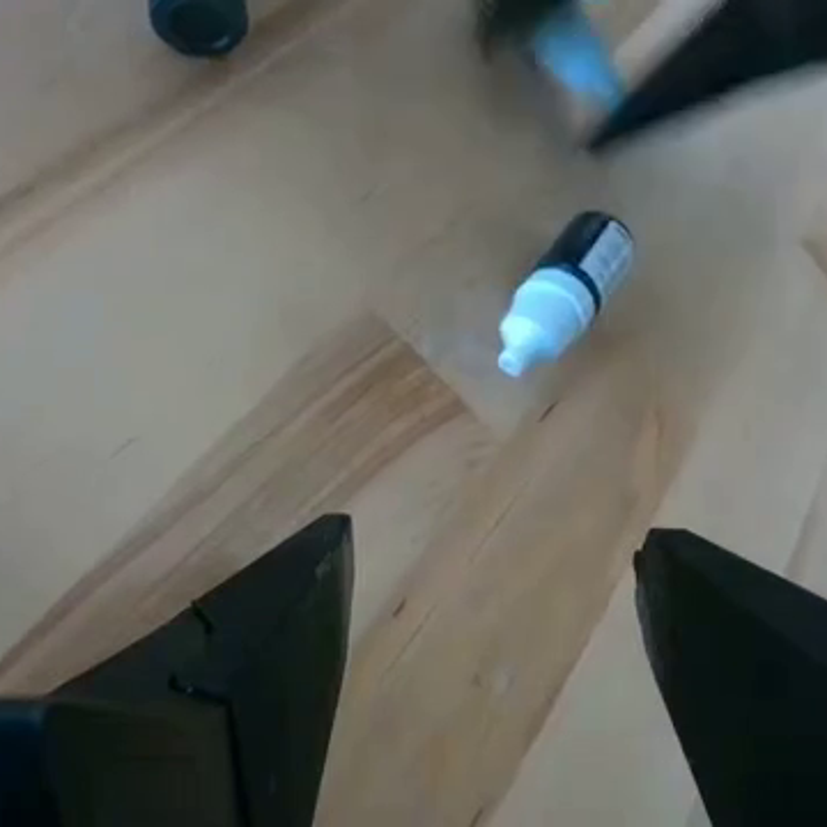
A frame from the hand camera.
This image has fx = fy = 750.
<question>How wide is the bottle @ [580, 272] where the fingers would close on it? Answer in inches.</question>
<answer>0.7 in</answer>
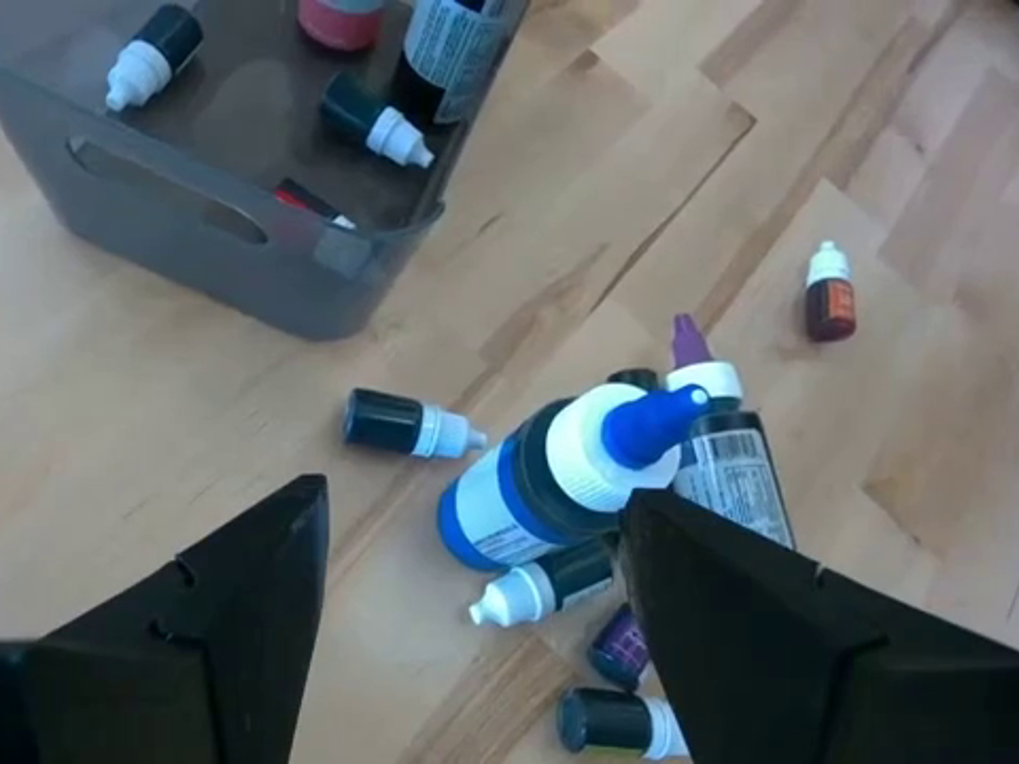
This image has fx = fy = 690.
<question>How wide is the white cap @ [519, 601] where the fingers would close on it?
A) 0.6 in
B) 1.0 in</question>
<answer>A</answer>
